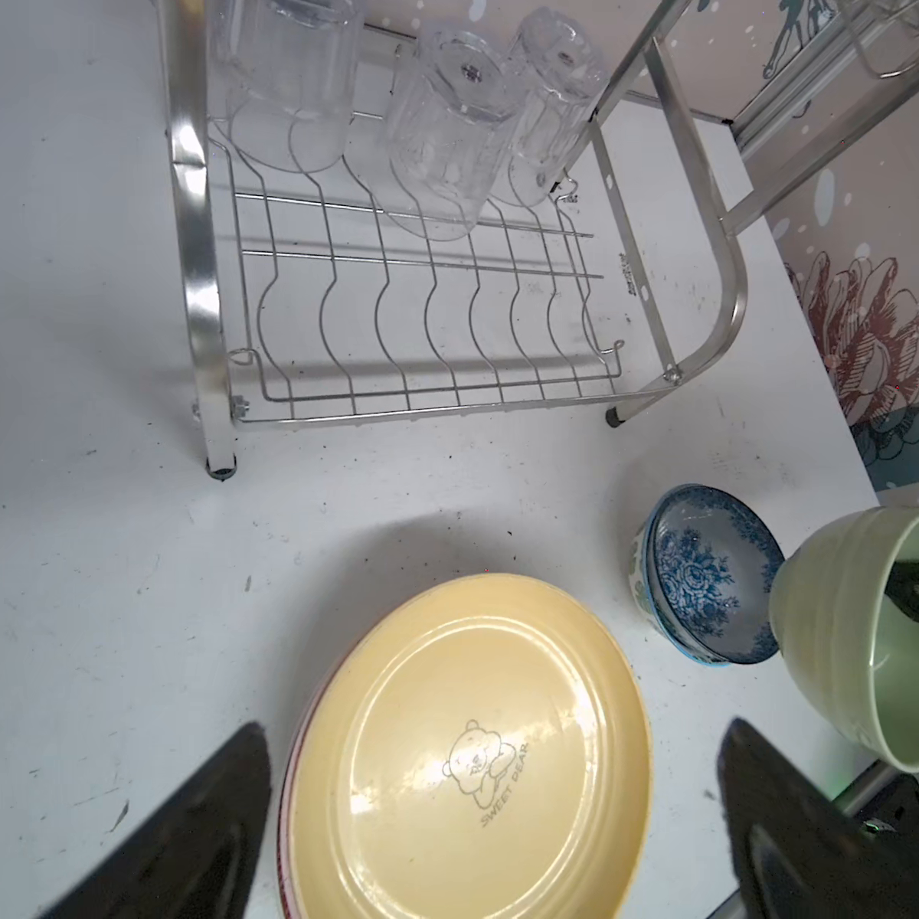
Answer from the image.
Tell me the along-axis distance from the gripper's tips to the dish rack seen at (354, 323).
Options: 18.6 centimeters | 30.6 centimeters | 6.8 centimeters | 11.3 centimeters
30.6 centimeters
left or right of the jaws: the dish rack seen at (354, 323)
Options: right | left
left
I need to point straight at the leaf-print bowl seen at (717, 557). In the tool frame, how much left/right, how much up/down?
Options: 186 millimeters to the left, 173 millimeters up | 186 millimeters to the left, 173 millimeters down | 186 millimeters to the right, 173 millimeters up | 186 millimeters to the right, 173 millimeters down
186 millimeters to the right, 173 millimeters down
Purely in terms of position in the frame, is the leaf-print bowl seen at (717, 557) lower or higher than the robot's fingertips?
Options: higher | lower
higher
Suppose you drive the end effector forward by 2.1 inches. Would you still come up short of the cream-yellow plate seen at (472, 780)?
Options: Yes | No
Yes
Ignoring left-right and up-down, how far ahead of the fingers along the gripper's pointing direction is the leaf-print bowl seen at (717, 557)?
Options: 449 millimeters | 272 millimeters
272 millimeters
